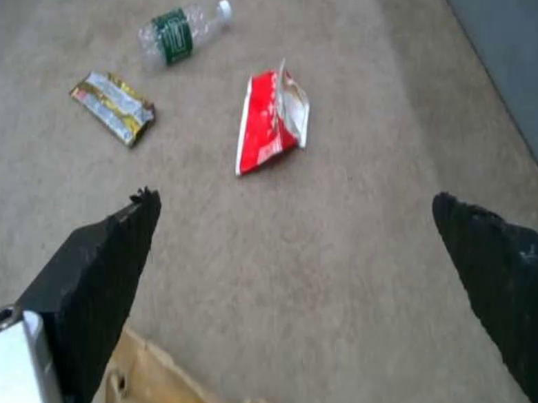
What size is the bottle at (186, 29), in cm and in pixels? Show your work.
Actual span ≈ 17.9 cm
Edge pixels: (141, 51), (231, 8)
Span in the image = sqrt((231 - 141)^2 + (51 - 8)^2) = 100 px
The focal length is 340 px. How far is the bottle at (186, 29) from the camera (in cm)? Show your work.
Distance from the camera = focal length * actual span / span in the image = 340 * 17.9 / 100 = 60.9 cm
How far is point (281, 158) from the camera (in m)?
0.468
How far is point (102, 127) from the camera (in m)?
0.552
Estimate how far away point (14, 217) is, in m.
0.469
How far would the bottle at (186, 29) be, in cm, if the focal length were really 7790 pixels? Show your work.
Distance from the camera = focal length * actual span / span in the image = 7790 * 17.9 / 100 = 1394.4 cm
